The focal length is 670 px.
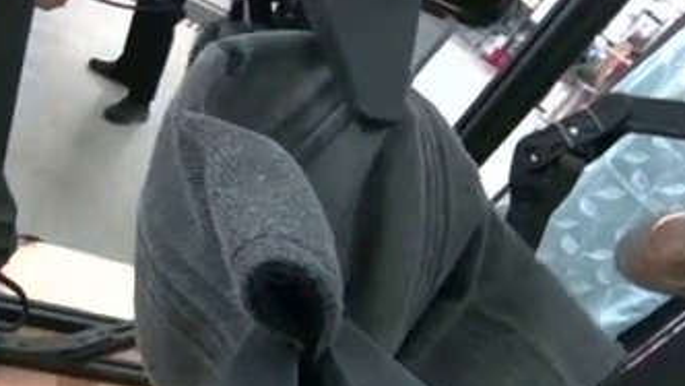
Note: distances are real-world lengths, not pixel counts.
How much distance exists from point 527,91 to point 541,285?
39.6 centimetres

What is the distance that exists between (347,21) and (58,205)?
2214mm

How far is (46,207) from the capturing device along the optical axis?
2119 millimetres

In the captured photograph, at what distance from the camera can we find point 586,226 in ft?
8.030

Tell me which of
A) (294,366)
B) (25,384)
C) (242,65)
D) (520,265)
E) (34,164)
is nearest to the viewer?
(294,366)

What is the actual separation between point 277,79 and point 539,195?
81.6cm

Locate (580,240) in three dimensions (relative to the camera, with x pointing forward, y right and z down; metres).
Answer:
(2.451, 0.814, 0.170)

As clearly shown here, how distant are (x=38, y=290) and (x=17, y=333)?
72 mm

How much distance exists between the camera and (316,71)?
0.169 m

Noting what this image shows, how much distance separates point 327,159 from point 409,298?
37 mm

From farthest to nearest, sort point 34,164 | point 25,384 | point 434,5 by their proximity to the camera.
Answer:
1. point 34,164
2. point 25,384
3. point 434,5

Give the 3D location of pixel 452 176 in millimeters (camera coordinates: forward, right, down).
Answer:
(180, 28, -4)

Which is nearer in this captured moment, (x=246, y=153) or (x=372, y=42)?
(x=246, y=153)

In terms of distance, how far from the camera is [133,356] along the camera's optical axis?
0.666 metres

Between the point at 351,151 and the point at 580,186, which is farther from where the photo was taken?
the point at 580,186

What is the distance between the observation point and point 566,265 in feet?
8.120

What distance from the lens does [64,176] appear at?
7.589 feet

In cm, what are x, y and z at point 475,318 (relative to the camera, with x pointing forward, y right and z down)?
(18.1, 3.5, 3.3)

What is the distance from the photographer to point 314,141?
160mm

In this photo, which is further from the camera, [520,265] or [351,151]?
[520,265]

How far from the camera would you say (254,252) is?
105 millimetres

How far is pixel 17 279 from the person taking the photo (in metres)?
0.661

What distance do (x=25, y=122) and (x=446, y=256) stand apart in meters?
2.563
